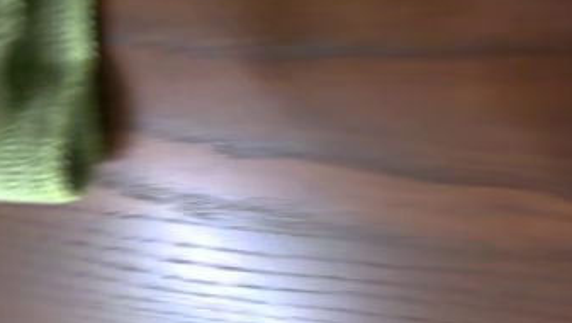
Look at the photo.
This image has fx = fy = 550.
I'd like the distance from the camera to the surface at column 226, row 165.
0.151 m
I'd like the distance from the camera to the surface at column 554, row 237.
0.142 m
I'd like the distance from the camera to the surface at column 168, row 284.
0.168 m
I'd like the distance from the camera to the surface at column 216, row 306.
0.167 m
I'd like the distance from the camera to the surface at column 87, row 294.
0.176 m
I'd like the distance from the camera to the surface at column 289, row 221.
0.153 m
